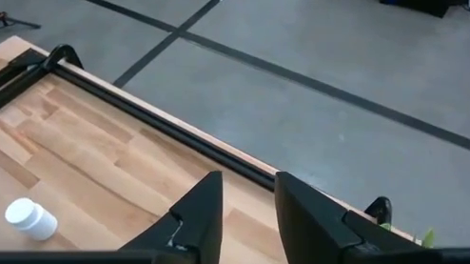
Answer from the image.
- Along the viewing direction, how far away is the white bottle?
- 41.9 centimeters
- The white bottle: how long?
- 7.5 centimeters
